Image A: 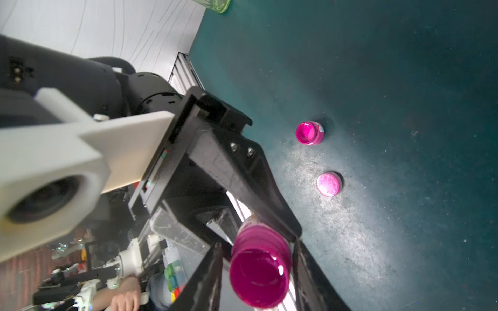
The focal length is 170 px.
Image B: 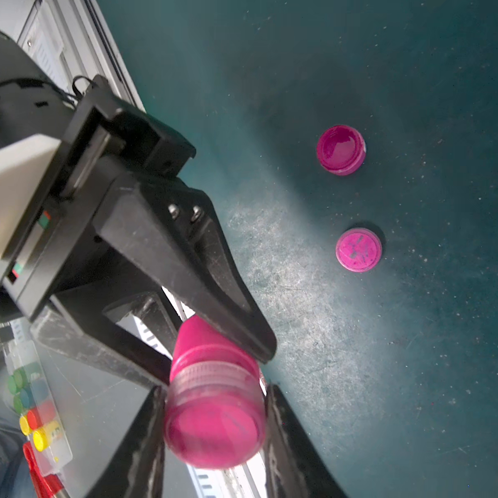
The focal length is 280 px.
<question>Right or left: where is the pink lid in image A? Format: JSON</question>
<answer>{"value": "right"}</answer>
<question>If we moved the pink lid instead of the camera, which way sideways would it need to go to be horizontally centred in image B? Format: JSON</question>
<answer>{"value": "left"}</answer>
